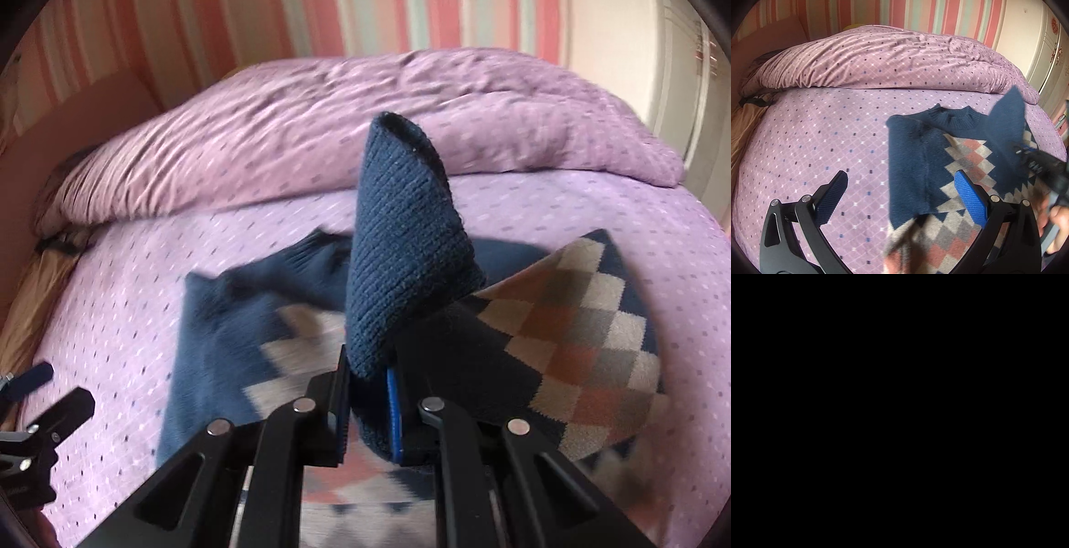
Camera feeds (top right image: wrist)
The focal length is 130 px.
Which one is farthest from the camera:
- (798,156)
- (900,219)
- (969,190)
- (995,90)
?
(995,90)

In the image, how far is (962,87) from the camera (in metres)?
0.46

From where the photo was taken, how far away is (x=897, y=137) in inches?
10.19

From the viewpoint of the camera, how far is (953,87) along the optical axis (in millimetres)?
448

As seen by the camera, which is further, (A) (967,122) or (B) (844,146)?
(A) (967,122)

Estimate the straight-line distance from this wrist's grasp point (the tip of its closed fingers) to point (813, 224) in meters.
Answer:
0.10

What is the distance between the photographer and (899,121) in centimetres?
27.0

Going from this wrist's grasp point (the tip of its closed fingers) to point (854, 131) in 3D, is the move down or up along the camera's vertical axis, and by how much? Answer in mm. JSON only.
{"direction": "up", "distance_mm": 44}

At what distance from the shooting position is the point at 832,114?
1.167 feet

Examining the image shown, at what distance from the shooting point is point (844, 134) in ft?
1.05

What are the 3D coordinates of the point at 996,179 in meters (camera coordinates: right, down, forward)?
(0.234, 0.108, 0.240)

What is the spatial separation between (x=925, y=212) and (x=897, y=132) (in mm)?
162

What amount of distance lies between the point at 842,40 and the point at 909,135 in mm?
479

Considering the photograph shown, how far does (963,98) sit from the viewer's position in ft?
1.47

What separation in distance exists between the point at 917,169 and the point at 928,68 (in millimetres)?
352

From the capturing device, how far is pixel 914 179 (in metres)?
0.22

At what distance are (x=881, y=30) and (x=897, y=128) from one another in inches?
27.73

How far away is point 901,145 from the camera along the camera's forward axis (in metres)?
0.25

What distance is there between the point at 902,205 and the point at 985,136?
0.972 feet

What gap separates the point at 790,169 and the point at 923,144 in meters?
0.34

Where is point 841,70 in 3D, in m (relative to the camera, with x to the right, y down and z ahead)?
(-0.203, -0.225, 0.385)

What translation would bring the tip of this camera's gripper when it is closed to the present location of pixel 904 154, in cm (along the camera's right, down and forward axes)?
(0.8, -0.1, 10.9)

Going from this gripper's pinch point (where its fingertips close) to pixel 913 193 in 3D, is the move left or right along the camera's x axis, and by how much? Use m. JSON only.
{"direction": "right", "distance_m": 0.023}

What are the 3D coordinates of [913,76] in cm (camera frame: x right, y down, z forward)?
(4.7, -20.2, 41.4)

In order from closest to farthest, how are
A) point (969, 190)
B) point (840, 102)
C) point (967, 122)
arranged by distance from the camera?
point (969, 190) < point (967, 122) < point (840, 102)

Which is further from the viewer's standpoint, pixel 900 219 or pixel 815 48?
pixel 815 48

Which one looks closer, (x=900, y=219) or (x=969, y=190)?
(x=969, y=190)
